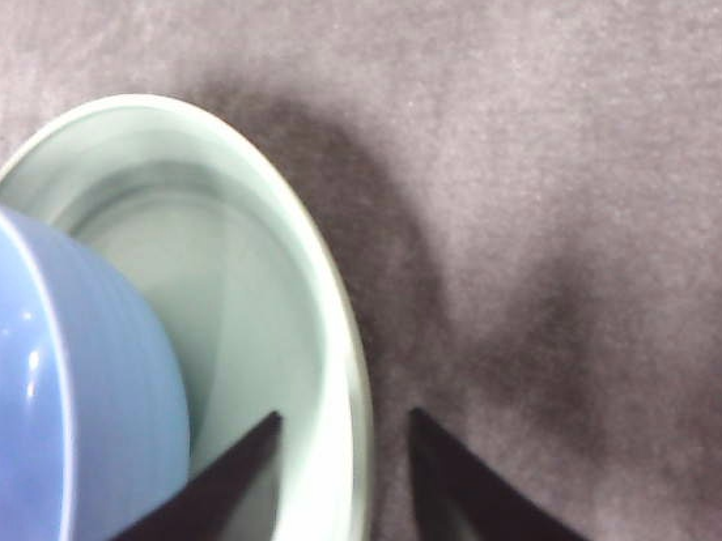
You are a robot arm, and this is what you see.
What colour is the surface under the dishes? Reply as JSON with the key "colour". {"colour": "greyish brown"}
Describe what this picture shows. A close view from above shows a pale dish with a raised rim and a glossy, rounded piece of dishware overlapping it at the left edge. They are on a plain, fabric-like surface with soft shadows to the right of the dish. Two dark gripper tips reach in from the bottom, one on each side of the pale dish's rim.
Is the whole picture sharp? No, the picture is soft overall, and the dark gripper tips at the bottom are especially blurry.
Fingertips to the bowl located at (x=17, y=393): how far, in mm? 127 millimeters
